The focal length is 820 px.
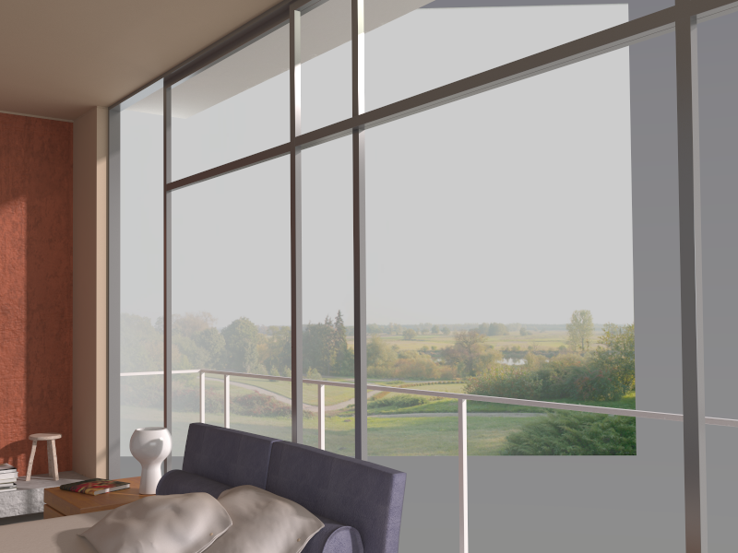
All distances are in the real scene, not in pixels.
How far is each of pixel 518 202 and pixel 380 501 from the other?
20851mm

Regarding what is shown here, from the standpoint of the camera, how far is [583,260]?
75.3 ft

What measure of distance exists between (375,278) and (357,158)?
19322 mm

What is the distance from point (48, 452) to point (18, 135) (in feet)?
8.30

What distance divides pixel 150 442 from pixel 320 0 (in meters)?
2.43

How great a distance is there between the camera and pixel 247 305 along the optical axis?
2326cm

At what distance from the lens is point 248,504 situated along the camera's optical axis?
3.13 metres

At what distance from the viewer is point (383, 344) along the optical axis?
2304 centimetres

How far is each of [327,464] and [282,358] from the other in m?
20.2

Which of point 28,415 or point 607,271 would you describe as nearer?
point 28,415

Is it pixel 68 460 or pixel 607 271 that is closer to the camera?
pixel 68 460

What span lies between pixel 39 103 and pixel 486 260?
700 inches

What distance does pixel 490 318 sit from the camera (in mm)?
22968

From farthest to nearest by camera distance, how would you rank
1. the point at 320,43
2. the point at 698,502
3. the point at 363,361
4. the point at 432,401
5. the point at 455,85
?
the point at 432,401 > the point at 320,43 > the point at 363,361 > the point at 455,85 > the point at 698,502

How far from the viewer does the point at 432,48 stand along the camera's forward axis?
76.9 feet

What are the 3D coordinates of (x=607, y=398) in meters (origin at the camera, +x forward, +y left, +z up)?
(22.71, -6.64, -3.40)

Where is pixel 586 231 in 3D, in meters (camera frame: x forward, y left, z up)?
(22.99, -6.09, 1.25)

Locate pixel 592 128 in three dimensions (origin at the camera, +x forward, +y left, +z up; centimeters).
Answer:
(2313, -629, 416)

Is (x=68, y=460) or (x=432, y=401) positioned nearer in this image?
(x=68, y=460)

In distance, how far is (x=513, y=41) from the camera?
23356 millimetres

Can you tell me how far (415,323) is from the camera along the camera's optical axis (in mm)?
23049

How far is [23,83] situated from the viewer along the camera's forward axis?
5752mm

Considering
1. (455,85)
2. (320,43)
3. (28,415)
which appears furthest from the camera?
(28,415)
